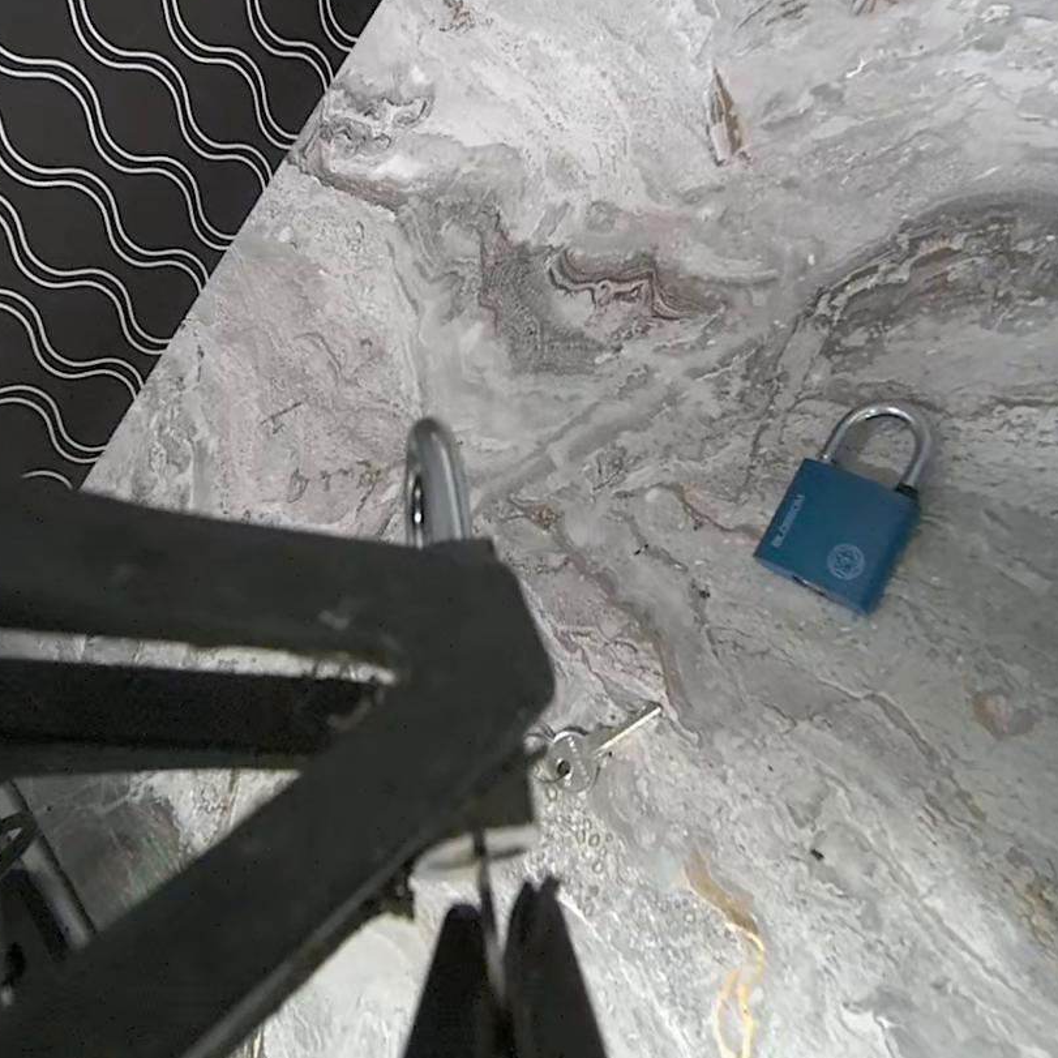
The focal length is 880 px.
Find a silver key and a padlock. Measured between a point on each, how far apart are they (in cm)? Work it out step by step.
Silver key: at (574, 757), depth ≈ 28.9 cm
Padlock: at (835, 540), depth ≈ 26.0 cm
Offset across the image ≈ 10.3 cm
Depth offset = 28.9 − 26.0 = 2.9 cm
Total distance = √(offset across the image² + depth offset²) = √(10.3² + 2.9²) = 10.7 cm
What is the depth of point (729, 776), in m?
0.26
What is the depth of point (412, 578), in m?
0.09
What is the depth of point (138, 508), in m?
0.08
